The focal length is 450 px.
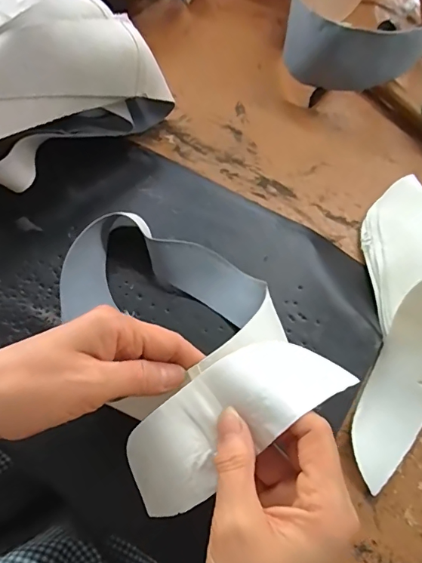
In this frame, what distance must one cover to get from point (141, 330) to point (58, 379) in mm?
56

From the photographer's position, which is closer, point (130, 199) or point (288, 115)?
point (130, 199)

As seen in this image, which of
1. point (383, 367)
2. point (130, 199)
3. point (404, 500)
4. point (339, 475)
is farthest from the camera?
point (130, 199)

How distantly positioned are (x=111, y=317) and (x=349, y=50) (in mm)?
408

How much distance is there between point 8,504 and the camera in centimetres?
43.2

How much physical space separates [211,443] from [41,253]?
25.6 centimetres

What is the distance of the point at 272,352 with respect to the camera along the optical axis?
0.258m

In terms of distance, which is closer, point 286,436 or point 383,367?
point 286,436

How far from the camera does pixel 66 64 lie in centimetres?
39.2

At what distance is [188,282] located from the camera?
0.398 metres

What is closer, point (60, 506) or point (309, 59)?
point (60, 506)

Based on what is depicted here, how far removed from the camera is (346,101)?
55.0 centimetres

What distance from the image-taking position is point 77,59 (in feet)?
1.299

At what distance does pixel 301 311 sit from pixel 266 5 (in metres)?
0.446

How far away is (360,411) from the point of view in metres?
0.380

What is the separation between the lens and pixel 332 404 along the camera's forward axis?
36.6cm

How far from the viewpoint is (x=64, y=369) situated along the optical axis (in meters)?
0.222

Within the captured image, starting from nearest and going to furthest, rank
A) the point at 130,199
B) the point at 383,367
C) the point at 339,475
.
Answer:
the point at 339,475 < the point at 383,367 < the point at 130,199

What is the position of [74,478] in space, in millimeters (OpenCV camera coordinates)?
(-153, 220, 473)

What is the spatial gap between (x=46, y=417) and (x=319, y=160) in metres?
0.403

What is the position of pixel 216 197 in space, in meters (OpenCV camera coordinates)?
(0.004, -0.083, 0.458)

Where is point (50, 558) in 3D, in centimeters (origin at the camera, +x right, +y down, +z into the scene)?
(-13.8, 23.7, 35.5)

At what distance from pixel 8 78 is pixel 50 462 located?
0.378 metres
